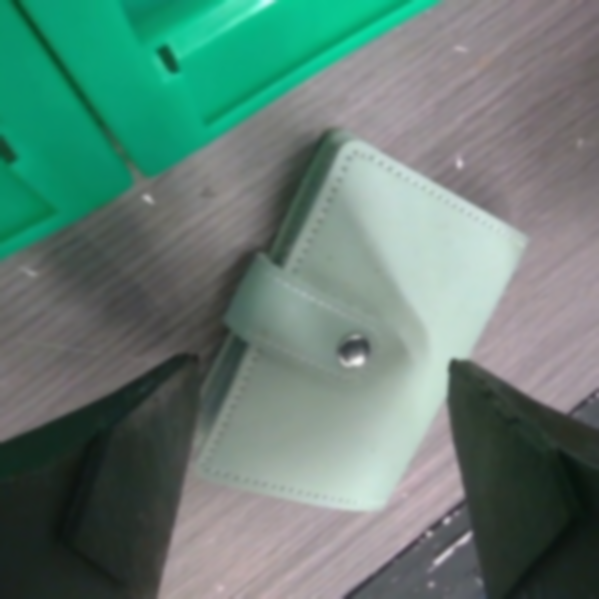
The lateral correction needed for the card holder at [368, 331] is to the right.
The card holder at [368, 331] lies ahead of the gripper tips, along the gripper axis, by 1cm.
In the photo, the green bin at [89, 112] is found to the left of the gripper.
